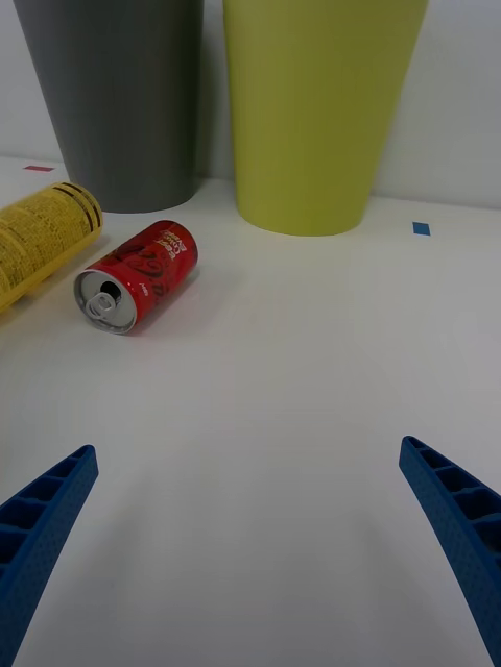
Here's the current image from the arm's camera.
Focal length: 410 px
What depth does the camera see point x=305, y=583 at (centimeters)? Around 17.5 centimeters
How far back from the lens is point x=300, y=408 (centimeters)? Around 25.7 centimeters
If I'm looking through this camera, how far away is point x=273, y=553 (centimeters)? Around 18.5 centimeters
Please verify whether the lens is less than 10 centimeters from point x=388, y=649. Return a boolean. False
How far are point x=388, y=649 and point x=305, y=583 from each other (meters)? Around 0.038 meters
